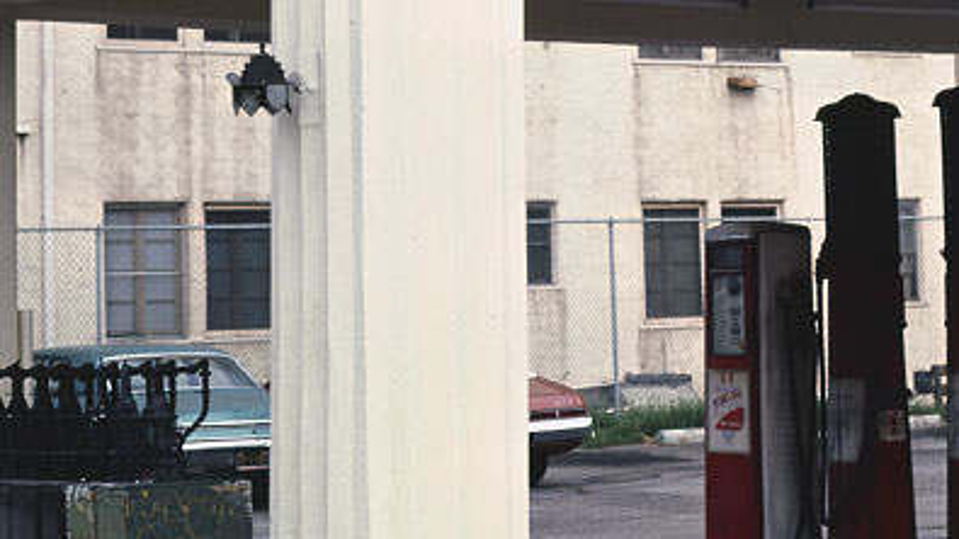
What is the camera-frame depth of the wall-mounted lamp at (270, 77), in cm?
1152.3
